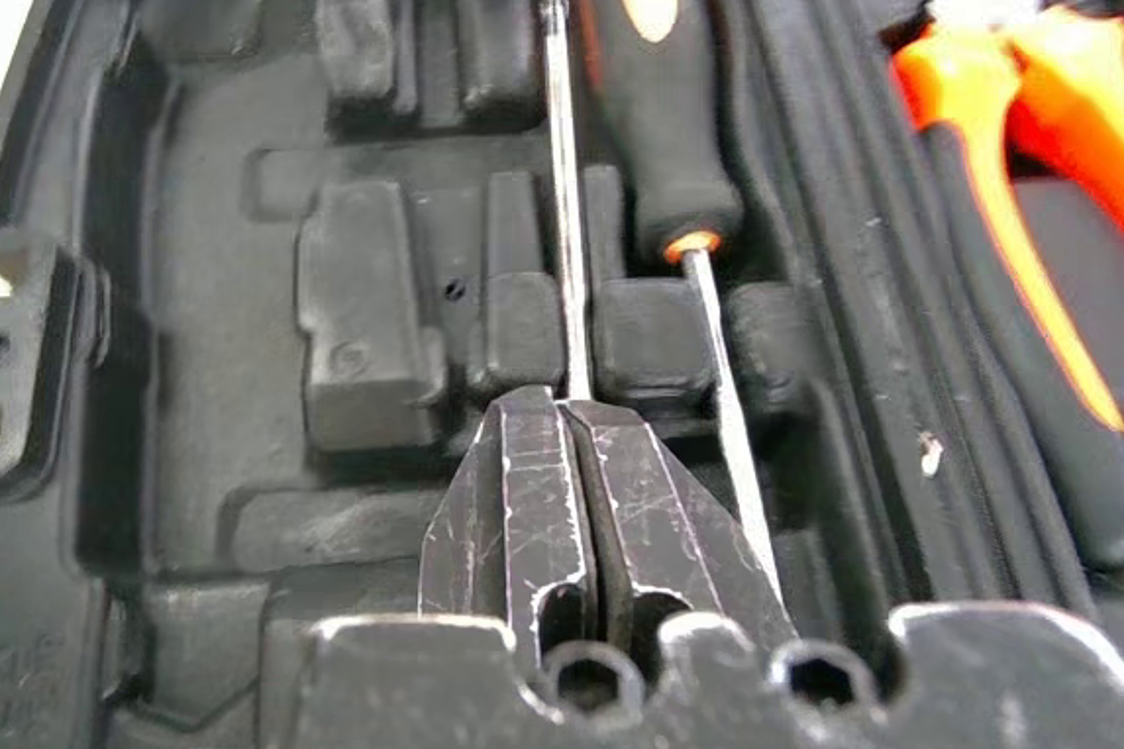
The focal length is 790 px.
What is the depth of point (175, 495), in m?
0.129
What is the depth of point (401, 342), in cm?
12.2
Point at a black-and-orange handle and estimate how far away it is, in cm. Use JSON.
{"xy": [646, 69], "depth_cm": 14.3}
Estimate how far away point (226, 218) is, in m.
0.152
